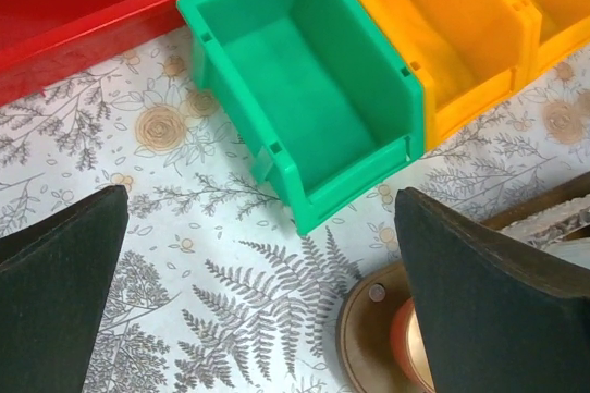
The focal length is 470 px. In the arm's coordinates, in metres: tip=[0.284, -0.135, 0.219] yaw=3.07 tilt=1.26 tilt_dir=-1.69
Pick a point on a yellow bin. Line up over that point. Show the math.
Yellow bin: pixel (457, 17)
Going straight down, the gripper lands at: (222, 268)
Error right in the picture ≈ 0.198 m
Error up in the picture ≈ 0.216 m
Picture right, in the arm's axes = (cos(yaw), sin(yaw)) = (cos(3.07), sin(3.07)) = (-0.997, 0.072)
Picture up, in the arm's axes = (-sin(yaw), cos(yaw)) = (-0.072, -0.997)
Move = error right × picture right + error up × picture up = 0.198 × (-0.997, 0.072) + 0.216 × (-0.072, -0.997) = (-0.213, -0.201) m
Goal = tip + move = (0.284, -0.135) + (-0.213, -0.201) = (0.071, -0.336) m
Distance to move = √((-0.213)² + (-0.201)²) = 0.293 m
Lined up already (within 0.02 m)? 0.293 ≥ 0.02, so no
